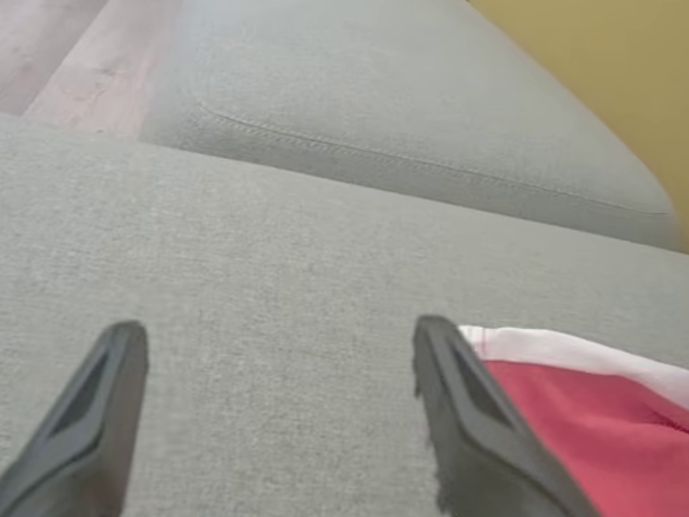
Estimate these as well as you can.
Q1. Assess if the point at 570,224 is at a larger distance from the camera than the point at 649,134. (yes/no)
A1. no

Q2. How far does the camera sit from the point at 688,87? No need to be exact.
A2. 33in

Q3. What's the distance from my viewpoint to the point at 225,465? No need to be exact.
A3. 9in

Q4. How far is the point at 185,136 from where the picture was taken? No need to be exact.
A4. 24in

Q5. Let me know whether the point at 308,4 is farther from the camera than 20in. (yes/no)
A5. yes

Q6. Work out how far the point at 675,40 is from the camera's viewpoint. No need to be exact.
A6. 34in

Q7. how far the point at 649,134 from the point at 308,4
No need to be exact.
A7. 18in

